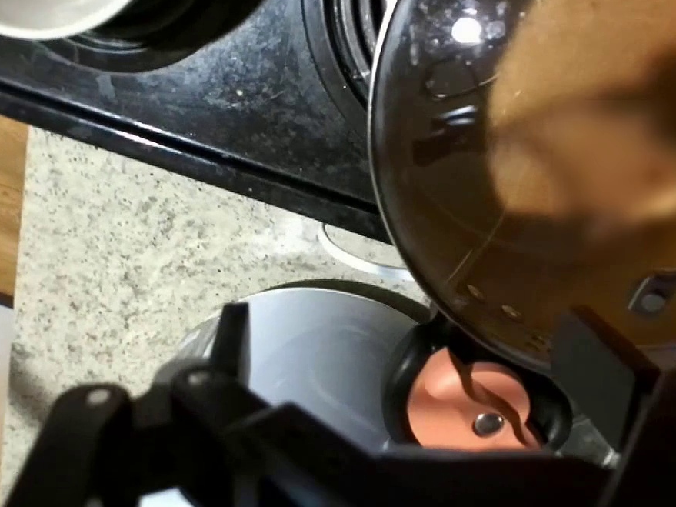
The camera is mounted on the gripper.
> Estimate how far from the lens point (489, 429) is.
The camera is 24.0 cm from point (489, 429).
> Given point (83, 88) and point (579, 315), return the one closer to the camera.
Point (579, 315), I think.
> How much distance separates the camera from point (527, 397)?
Looks like 24.3 cm.
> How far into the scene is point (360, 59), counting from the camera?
33.1 cm from the camera.
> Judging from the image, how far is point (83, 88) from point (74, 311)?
Around 21.3 cm, point to point.
